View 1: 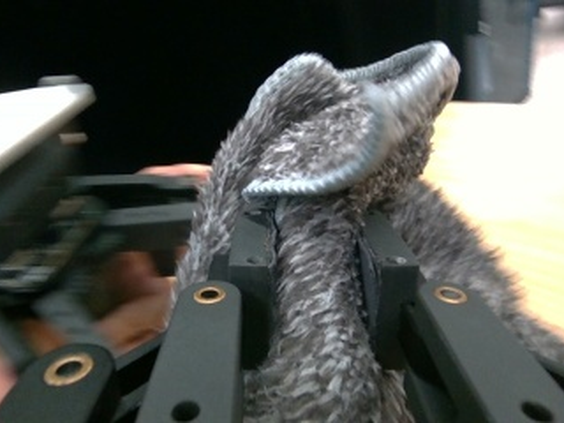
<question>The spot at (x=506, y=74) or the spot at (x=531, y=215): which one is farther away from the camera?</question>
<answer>spot at (x=506, y=74)</answer>
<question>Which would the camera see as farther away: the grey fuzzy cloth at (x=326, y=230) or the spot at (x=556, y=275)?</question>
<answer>spot at (x=556, y=275)</answer>
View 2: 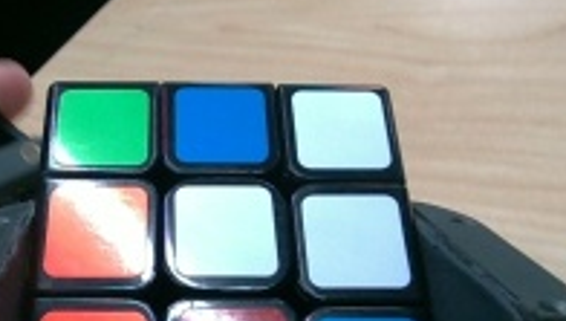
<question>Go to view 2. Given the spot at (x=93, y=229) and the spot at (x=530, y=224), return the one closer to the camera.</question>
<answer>spot at (x=93, y=229)</answer>
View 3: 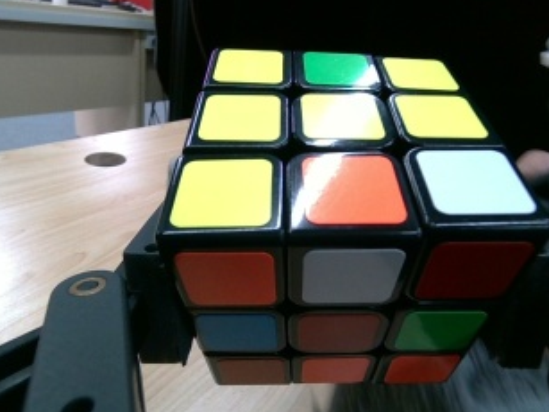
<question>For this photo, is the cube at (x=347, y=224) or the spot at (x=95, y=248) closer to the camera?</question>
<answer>cube at (x=347, y=224)</answer>
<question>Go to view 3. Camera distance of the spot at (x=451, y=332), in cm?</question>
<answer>8.1</answer>
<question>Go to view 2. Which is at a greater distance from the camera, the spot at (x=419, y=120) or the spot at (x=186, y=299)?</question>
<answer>spot at (x=419, y=120)</answer>
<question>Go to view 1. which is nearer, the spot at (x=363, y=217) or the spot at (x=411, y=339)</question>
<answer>spot at (x=411, y=339)</answer>
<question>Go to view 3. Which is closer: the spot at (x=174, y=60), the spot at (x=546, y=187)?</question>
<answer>spot at (x=546, y=187)</answer>
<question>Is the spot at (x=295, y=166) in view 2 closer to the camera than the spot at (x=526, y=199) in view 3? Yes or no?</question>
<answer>no</answer>
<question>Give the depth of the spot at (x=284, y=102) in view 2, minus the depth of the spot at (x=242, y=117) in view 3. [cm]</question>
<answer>2.4</answer>
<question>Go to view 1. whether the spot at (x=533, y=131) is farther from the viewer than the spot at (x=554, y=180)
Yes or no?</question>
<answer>yes</answer>
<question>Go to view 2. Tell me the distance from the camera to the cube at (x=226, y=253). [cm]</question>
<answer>8.9</answer>
